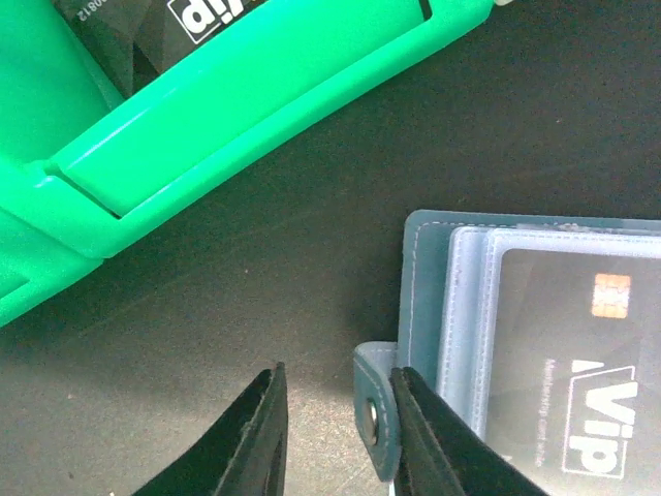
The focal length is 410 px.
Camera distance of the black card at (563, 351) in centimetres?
10.0
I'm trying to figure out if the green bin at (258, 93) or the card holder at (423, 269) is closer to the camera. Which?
green bin
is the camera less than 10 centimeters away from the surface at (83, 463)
no
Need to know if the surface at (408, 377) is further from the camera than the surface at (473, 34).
no
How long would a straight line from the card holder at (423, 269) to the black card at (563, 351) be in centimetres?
4.0
